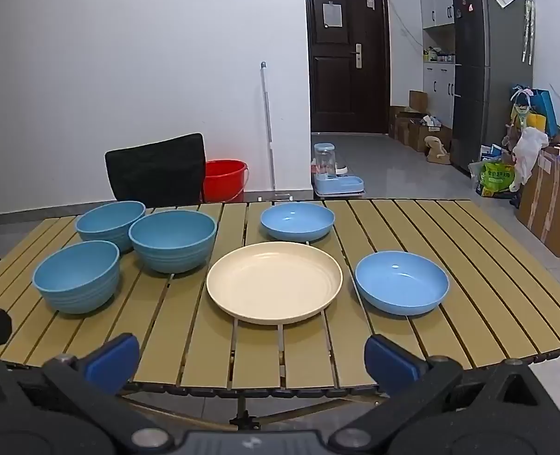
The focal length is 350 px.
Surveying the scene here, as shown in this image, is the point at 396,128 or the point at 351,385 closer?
the point at 351,385

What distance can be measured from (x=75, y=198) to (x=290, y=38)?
67.00 inches

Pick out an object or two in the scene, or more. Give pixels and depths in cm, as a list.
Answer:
- slatted desk [461, 255]: 58.1 cm
- shallow blue dish [401, 282]: 49.9 cm
- cream plate [275, 281]: 51.0 cm

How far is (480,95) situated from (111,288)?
283.7cm

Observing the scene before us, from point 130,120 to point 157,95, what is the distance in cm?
22.2

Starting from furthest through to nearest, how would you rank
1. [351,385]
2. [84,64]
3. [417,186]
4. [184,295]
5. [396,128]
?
[396,128]
[417,186]
[84,64]
[184,295]
[351,385]

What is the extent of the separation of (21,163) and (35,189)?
230mm

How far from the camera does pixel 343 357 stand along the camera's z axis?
38.0 cm

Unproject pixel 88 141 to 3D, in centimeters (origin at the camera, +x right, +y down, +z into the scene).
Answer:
(-118.0, -56.1, 187.6)

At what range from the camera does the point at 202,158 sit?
1.219m

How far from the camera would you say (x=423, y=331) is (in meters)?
0.411

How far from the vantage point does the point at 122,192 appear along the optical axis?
43.96 inches

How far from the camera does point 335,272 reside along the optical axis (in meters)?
0.503

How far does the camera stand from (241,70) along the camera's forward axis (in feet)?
5.664

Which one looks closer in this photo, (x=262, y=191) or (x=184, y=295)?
(x=184, y=295)

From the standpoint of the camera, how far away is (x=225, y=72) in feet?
5.682

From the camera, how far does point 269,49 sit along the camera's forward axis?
1.678m

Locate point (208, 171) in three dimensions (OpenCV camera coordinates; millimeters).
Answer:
(-409, -326, 1942)
